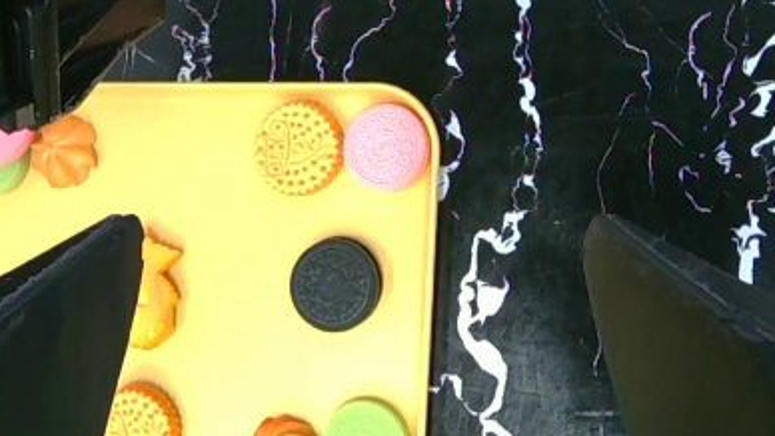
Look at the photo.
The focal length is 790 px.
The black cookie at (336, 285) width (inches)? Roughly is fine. 2 inches
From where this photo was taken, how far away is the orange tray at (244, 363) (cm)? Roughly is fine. 41 centimeters
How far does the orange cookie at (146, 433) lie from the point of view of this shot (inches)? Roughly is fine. 16 inches
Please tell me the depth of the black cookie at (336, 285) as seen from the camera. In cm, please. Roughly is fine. 39 centimeters
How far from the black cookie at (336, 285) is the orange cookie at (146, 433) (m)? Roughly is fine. 0.13 meters
